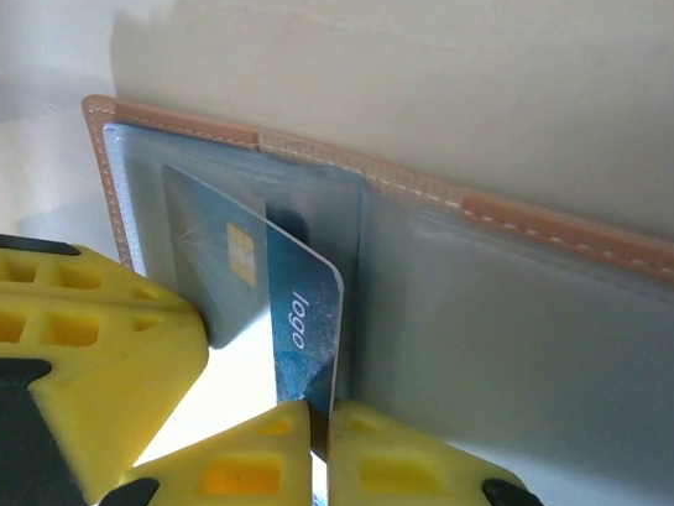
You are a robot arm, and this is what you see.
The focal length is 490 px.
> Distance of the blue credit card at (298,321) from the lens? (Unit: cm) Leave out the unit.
9.0
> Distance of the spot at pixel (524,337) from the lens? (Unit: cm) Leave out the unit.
7.6
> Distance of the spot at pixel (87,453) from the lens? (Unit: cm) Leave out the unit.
9.3
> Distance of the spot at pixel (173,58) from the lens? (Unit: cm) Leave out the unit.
10.0
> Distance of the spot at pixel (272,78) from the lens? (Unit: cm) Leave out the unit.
8.6
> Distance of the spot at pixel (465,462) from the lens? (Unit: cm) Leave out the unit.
6.8
